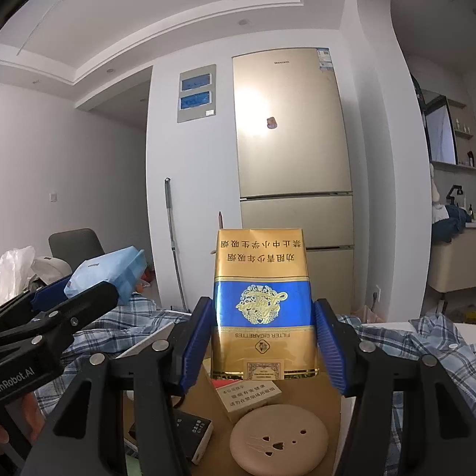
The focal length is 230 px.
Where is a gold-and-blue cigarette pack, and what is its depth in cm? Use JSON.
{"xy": [264, 336], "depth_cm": 10.4}
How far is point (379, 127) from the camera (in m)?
1.052
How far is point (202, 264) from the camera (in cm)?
169.2
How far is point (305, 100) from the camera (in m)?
0.900
